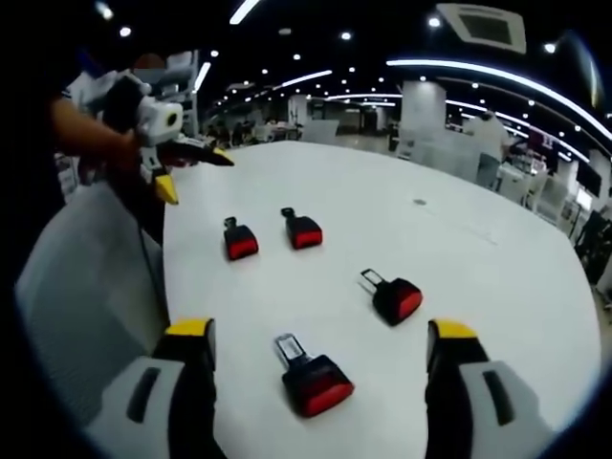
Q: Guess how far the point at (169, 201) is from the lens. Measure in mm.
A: Approximately 214 millimeters.
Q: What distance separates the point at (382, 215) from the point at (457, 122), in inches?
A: That's roughly 215.1 inches.
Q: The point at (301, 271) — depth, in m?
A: The point at (301, 271) sits about 0.287 meters away.
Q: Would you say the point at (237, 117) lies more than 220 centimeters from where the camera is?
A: yes
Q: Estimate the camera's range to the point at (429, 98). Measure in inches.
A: 130.4 inches or so.
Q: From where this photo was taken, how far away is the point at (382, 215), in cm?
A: I'd say 43.5 centimeters.
